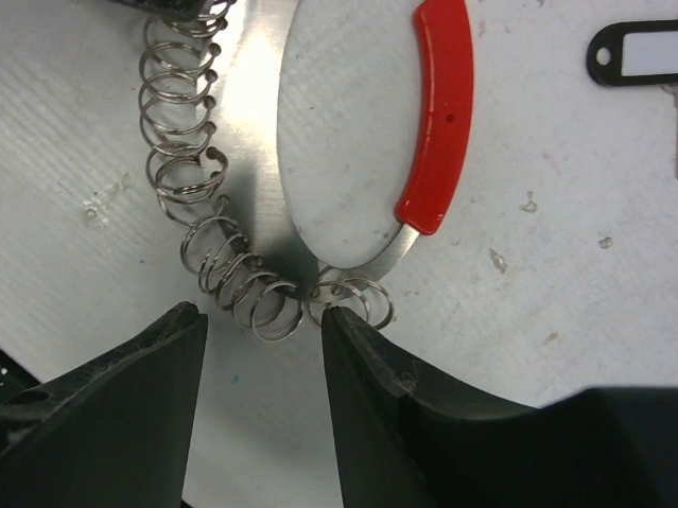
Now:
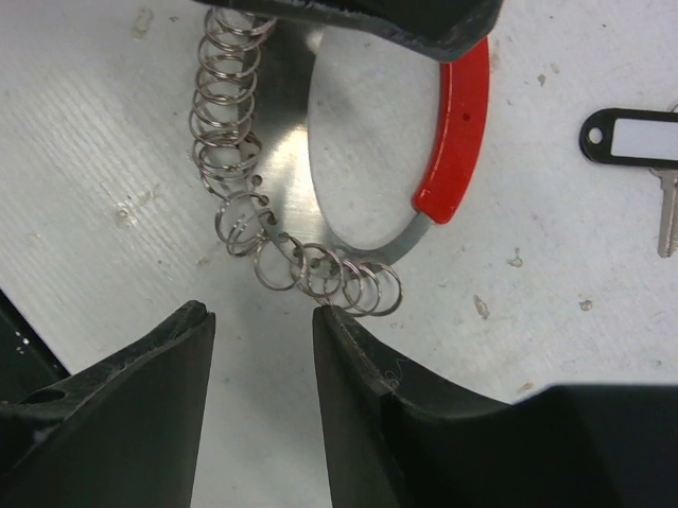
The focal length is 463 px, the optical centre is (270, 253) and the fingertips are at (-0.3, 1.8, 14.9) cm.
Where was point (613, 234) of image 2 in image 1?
[629, 163]
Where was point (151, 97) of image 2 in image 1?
[101, 73]
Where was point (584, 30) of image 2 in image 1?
out of view
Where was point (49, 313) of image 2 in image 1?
[24, 335]
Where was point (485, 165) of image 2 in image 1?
[488, 106]
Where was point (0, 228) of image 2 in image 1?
out of view
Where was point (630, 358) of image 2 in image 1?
[654, 292]
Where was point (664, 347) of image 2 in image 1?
out of view
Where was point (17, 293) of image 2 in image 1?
out of view
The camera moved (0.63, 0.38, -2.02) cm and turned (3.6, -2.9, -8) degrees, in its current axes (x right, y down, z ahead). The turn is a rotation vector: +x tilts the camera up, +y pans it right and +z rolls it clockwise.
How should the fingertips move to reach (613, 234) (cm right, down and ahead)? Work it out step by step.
Match in image 1: (629, 163)
Lens distortion: small
Without the rotation = (629, 163) rotated by (-3.6, 2.9, 8) degrees = (673, 244)
Parallax in x = 673 − 613 = 60 px
Pixels from centre = 673 − 270 = 403 px
Depth = (focal length × move right − pixels from centre × move ahead) / parallax = (463 × 0.63 − 403 × (-2.02)) / 60 = (291.69 − (-814.06)) / 60 = 1105.75 / 60 = 18.4 cm
Right of the camera ≈ 13.8 cm
Down from the camera ≈ -0.8 cm
From the fingertips = (right, down, depth) − fingertips = (13.8, -0.8, 18.4) − (-0.3, 1.8, 14.9) = (14.1, -2.6, 3.5) cm
Would the fingertips close on that exact spot? no
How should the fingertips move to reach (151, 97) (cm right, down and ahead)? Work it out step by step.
Match in image 1: (101, 73)
Lens distortion: small
Without the rotation = (101, 73) rotated by (-3.6, 2.9, 8) degrees = (154, 89)
Parallax in y = 89 − 97 = -8 px, too small to triangulate
Depth ≈ 17.5 cm
Right of the camera = (x − centre x) × depth / focal length = (151 − 270) × 17.5 / 463 = -4.5 cm
Down from the camera = (y − centre y) × depth / focal length = (97 − 253) × 17.5 / 463 = -5.9 cm
From the fingertips = (right, down, depth) − fingertips = (-4.5, -5.9, 17.5) − (-0.3, 1.8, 14.9) = (-4.2, -7.7, 2.6) cm
Would the fingertips close on that exact spot? no
